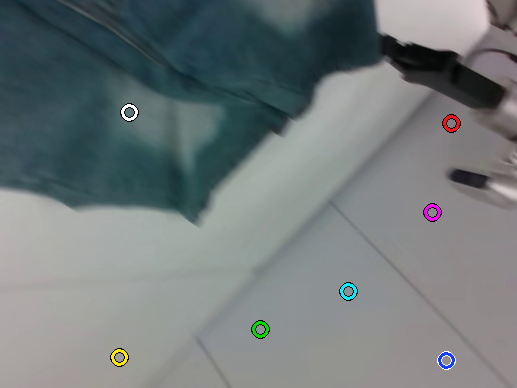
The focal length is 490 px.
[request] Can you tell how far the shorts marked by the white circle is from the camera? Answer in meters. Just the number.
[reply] 0.413
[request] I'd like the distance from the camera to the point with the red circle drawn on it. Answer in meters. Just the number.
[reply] 0.846
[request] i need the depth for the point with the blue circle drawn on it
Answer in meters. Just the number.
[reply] 0.785
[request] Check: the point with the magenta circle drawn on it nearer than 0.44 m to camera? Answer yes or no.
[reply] No
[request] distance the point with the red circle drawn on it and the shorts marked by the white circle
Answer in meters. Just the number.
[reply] 0.623
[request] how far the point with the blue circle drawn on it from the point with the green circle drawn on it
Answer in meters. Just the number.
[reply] 0.337
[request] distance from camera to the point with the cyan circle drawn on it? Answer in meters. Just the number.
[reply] 0.883
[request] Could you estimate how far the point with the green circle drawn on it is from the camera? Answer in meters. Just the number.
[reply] 0.953
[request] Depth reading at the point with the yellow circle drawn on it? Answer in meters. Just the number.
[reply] 0.831
